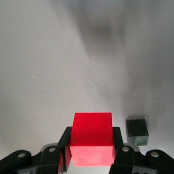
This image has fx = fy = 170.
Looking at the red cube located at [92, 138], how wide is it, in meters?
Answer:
0.036 meters wide.
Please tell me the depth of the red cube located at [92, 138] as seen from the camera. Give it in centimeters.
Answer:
About 13.7 centimeters from the camera.
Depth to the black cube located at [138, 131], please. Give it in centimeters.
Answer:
Somewhere near 28.6 centimeters.
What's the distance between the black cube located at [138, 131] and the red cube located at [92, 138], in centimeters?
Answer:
I get 17.0 centimeters.
